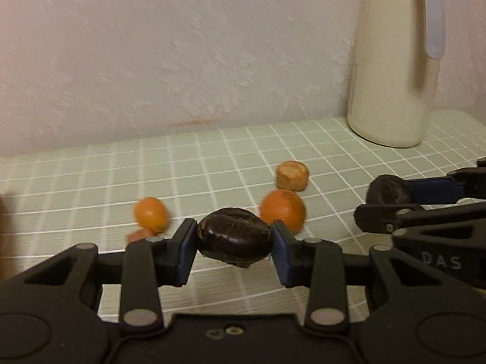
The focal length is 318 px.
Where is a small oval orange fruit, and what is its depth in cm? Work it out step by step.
Position in the image: (150, 212)
Opposite edges: (135, 221), (168, 210)
Apparent span = √((168 − 135)² + (221 − 210)²) = 35 px
Real span ≈ 3.2 cm
Distance from the camera = focal length × real span ÷ apparent span = 318 × 3.2 ÷ 35 = 29.1 cm
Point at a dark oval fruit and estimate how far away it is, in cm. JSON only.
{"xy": [235, 238], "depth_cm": 13.8}
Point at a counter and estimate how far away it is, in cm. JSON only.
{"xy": [200, 161], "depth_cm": 39.3}
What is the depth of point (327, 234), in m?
0.283
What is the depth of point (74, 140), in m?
0.442
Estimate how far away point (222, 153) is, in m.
0.410
